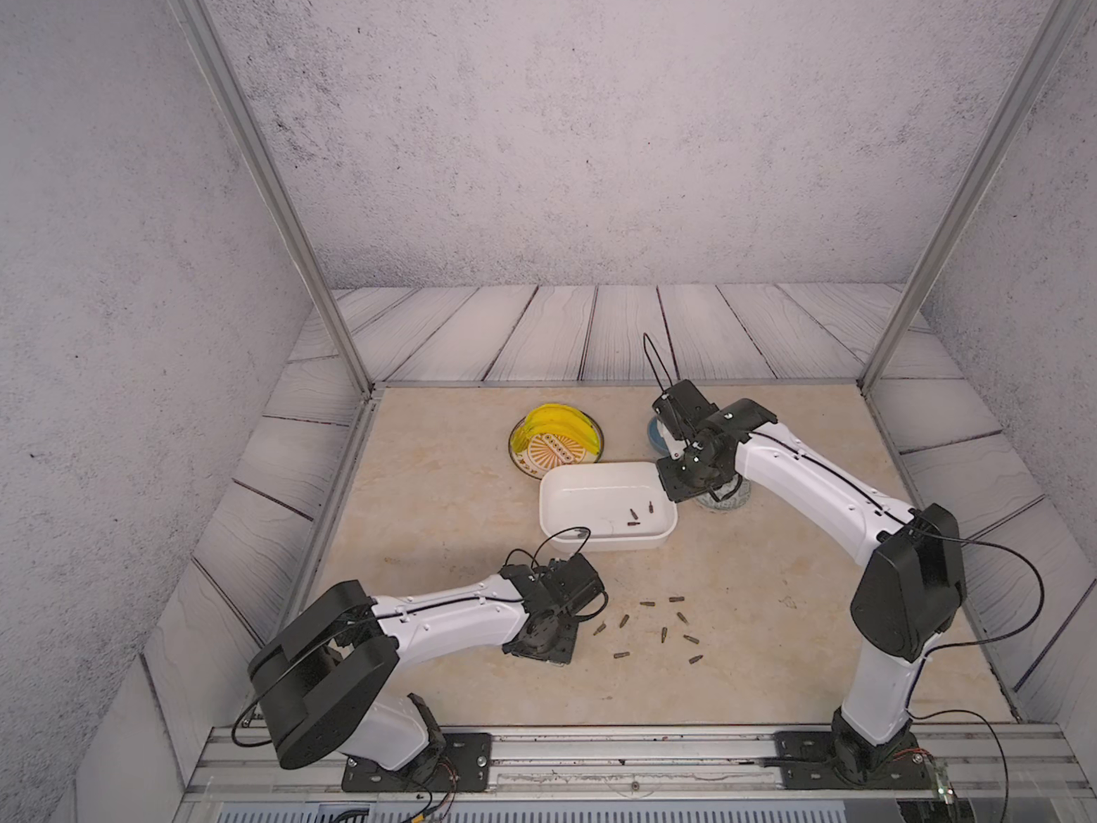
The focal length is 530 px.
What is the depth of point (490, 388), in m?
1.252
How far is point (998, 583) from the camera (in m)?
0.887
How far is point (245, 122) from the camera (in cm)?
82.1
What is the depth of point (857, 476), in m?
1.064
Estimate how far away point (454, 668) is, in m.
0.839
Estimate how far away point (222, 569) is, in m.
0.784
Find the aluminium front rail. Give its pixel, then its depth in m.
(1005, 767), 0.715 m
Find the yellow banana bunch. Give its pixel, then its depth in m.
(549, 418), 1.093 m
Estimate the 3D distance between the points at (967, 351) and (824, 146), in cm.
44.4
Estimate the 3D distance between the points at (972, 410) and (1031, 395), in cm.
12.6
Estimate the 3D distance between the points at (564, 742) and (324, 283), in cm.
93.1
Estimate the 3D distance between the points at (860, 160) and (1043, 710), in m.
0.907
